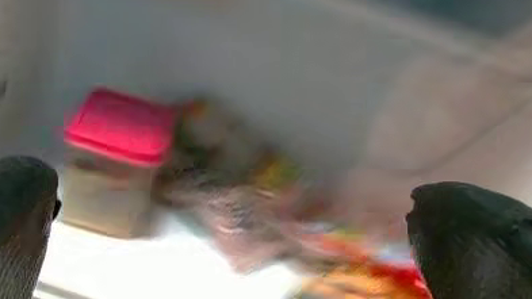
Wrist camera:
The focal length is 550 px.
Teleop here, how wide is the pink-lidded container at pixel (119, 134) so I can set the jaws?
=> about 0.056 m
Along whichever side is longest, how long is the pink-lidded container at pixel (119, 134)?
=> about 0.099 m
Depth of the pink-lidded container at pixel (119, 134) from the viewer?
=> about 0.349 m
